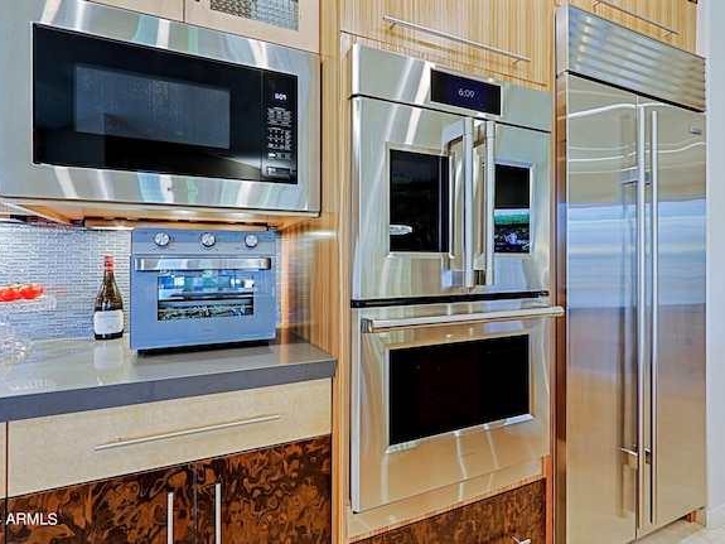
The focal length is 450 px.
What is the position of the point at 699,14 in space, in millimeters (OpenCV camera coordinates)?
(1514, -1156, 1979)

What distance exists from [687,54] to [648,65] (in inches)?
11.8

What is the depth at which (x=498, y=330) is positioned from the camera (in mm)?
1435

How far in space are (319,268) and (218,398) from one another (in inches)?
19.4

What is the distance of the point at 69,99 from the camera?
3.65ft

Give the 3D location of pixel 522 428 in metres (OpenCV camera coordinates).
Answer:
(0.54, 0.53, 1.50)

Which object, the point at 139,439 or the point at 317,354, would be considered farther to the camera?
the point at 317,354

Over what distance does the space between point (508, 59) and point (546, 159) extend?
365 mm

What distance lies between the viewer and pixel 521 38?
1.55 m

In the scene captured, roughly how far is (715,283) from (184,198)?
2.24m

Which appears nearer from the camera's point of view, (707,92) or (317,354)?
(317,354)

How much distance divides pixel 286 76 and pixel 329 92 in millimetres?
137

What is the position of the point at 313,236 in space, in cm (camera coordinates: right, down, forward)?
(-16, -12, 147)

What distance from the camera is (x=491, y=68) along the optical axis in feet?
4.89

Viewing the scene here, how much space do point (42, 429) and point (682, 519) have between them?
8.35 feet

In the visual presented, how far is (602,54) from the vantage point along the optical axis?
5.43ft

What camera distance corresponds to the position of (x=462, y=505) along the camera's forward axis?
4.69 ft

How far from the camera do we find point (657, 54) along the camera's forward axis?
179cm

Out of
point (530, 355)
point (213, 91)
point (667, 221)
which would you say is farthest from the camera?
point (667, 221)

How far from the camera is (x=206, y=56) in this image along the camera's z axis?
124 centimetres

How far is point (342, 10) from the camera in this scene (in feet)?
4.15

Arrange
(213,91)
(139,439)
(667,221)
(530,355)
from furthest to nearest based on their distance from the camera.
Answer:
(667,221) → (530,355) → (213,91) → (139,439)

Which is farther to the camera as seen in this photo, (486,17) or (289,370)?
(486,17)
